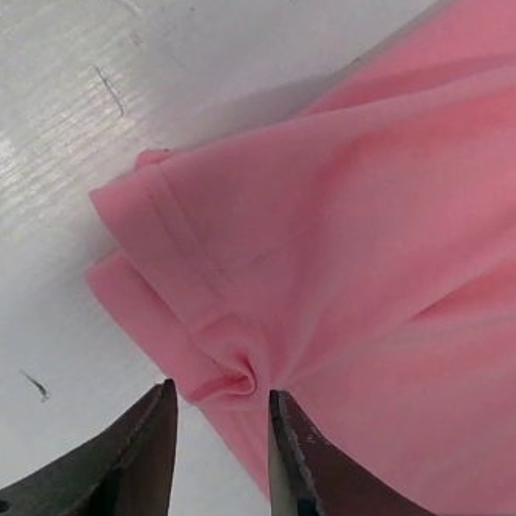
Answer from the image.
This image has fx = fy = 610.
lateral correction for the pink fabric at (479, 256) ... Right.
the pink fabric at (479, 256) ahead of fingertips along the tool axis ... 76 mm.
